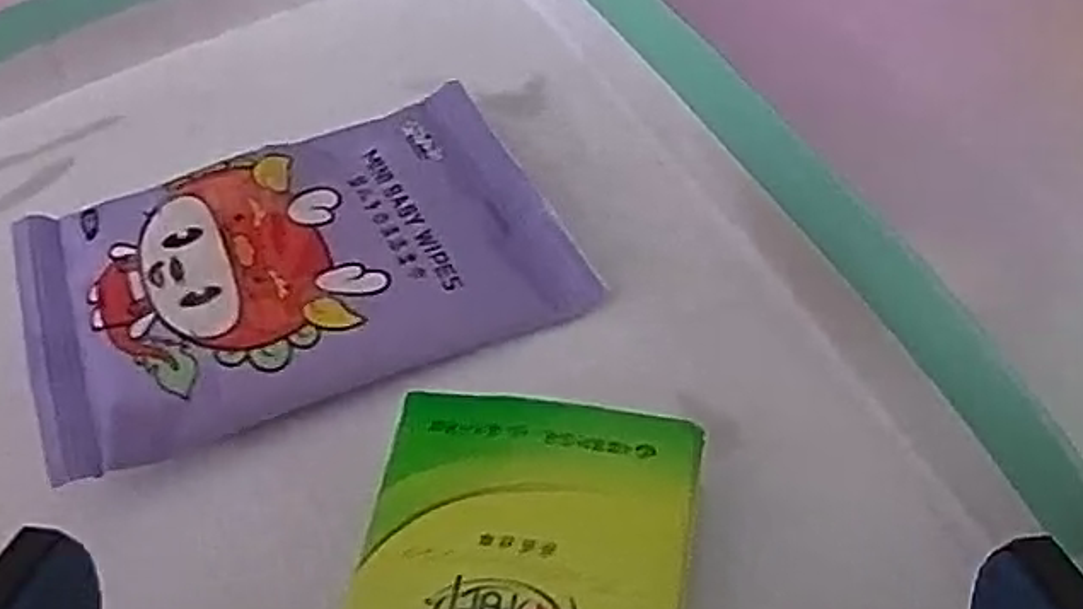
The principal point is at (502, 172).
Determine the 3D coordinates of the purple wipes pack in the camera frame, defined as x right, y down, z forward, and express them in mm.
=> (-50, 11, 178)
